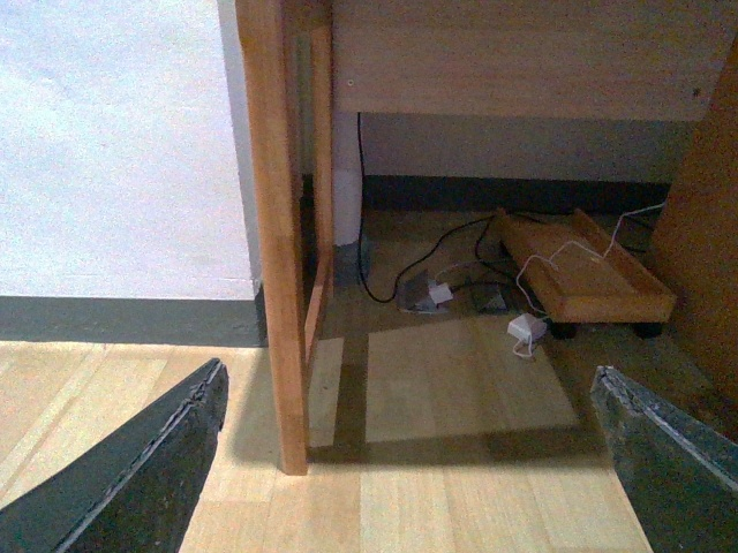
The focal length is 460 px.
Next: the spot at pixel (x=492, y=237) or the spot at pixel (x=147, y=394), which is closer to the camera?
The spot at pixel (x=147, y=394)

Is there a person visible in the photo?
No

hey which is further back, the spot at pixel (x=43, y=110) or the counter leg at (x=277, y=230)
The spot at pixel (x=43, y=110)

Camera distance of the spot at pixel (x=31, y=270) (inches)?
33 inches

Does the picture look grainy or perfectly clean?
Grainy

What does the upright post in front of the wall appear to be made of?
Wood

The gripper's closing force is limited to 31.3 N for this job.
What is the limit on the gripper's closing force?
The gripper's closing force is limited to 31.3 N.

